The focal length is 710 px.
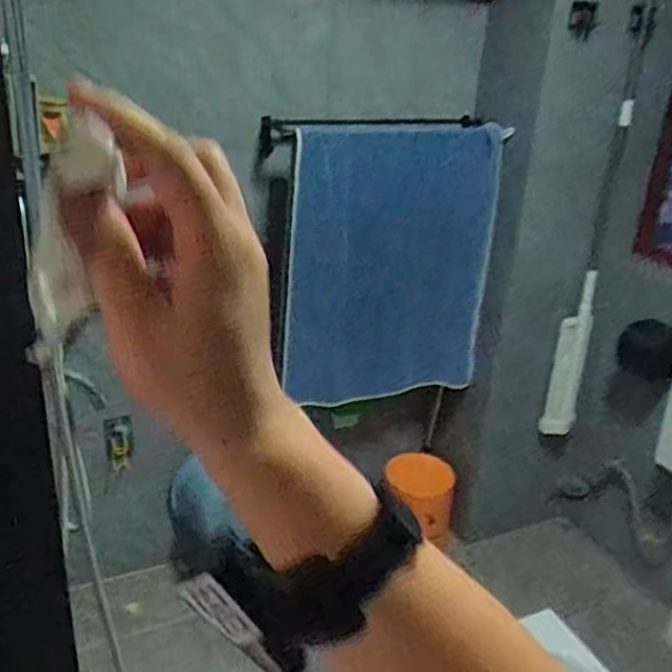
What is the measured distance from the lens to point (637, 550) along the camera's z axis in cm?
210.1

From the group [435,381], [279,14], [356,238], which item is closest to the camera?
[279,14]

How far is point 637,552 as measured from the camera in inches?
82.81

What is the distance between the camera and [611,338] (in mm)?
1943

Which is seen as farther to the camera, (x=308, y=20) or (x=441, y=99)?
(x=441, y=99)

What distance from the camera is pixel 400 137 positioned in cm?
178.4

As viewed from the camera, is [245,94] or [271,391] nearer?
[271,391]

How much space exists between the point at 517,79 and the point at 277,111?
0.579m

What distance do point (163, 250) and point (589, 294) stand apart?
183.2 centimetres

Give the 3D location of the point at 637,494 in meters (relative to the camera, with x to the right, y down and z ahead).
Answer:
(0.857, 0.451, 2.025)

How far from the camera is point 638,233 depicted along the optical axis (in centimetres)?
189.9

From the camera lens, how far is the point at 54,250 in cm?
27.6

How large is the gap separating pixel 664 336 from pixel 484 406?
53.9cm

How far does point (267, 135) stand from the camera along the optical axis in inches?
65.06

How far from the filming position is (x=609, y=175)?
1.803 m

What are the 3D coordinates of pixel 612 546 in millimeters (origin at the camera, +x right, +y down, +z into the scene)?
(832, 633, 2142)

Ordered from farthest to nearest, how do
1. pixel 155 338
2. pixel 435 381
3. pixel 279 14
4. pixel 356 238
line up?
pixel 435 381 > pixel 356 238 > pixel 279 14 > pixel 155 338

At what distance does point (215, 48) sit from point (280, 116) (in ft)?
0.727

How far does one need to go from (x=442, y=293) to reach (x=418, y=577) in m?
1.712

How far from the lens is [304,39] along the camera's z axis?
1.609m

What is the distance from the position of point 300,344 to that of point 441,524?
0.740 meters

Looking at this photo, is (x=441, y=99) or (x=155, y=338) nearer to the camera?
(x=155, y=338)

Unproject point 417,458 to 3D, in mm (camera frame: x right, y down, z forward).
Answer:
(239, 357, 2080)
